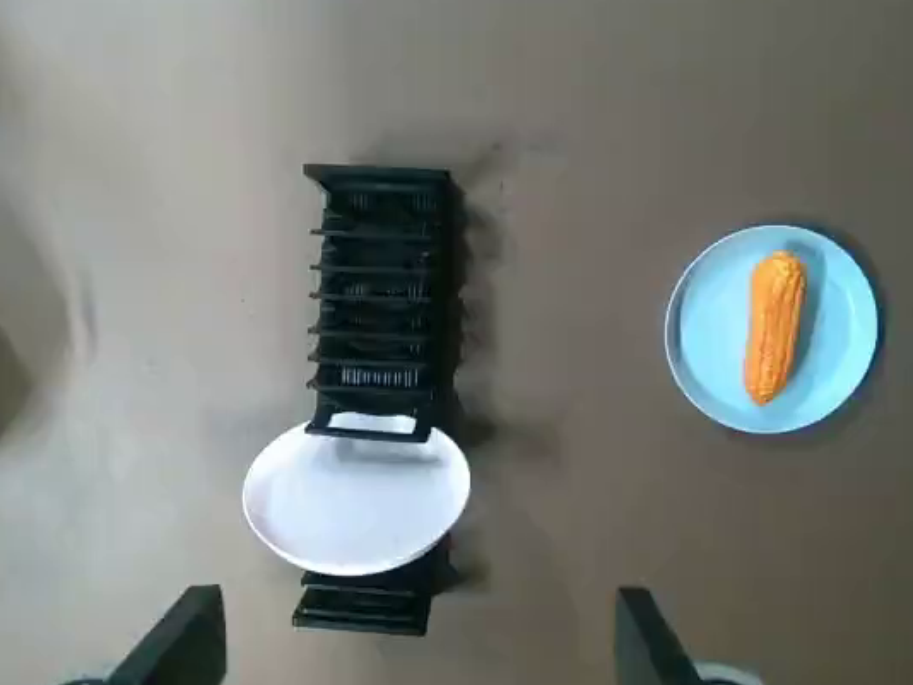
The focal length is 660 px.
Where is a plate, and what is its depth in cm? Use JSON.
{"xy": [705, 368], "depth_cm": 60.6}
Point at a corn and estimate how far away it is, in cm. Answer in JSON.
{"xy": [770, 323], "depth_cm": 56.0}
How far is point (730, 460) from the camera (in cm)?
61.8
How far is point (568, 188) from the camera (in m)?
0.600
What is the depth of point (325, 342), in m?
0.582
